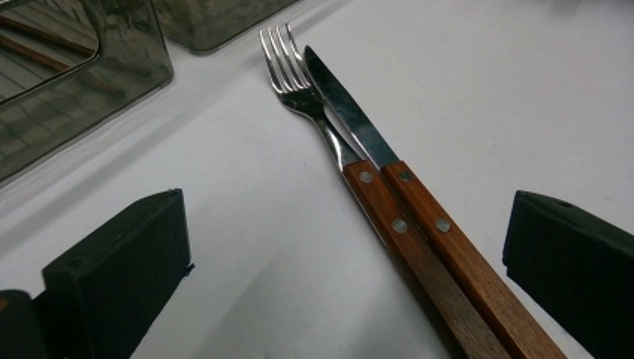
**how far apart the surface at <423, 338> and the surface at <225, 94>
Give it in cm. Digits only.**
15.6

**How far off is the surface at <455, 234> from the surface at <609, 36>? Give it in cm. Digits only.**
26.9

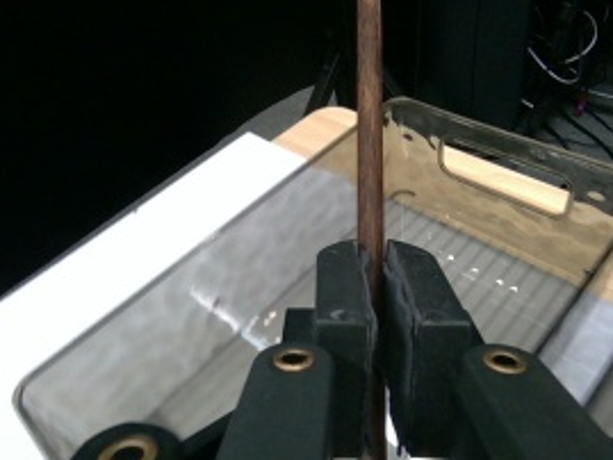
**how far apart the surface at <96, 64> and the surface at <263, 345>
Give it in cm. Digits only.**
104.6

**How far off is the surface at <452, 322> from the surface at <409, 87>? Give it in cm. Digits only.**
142.1

